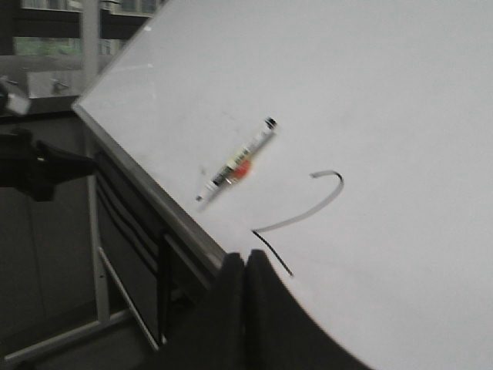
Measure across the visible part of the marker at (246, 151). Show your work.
True size ≈ 14.1 cm
Endpoints: (201, 201), (274, 121)
Size in pixels = √((274 − 201)² + (201 − 121)²) = 108 px
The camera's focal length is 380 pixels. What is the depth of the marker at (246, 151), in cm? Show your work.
Distance from the camera = focal length × true size ÷ size in pixels = 380 × 14.1 ÷ 108 = 49.6 cm
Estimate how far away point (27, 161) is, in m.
0.425
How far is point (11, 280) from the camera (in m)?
1.103
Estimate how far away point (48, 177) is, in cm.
43.2
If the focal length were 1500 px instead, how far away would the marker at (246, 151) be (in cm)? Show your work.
Distance from the camera = focal length × true size ÷ size in pixels = 1500 × 14.1 ÷ 108 = 195.8 cm
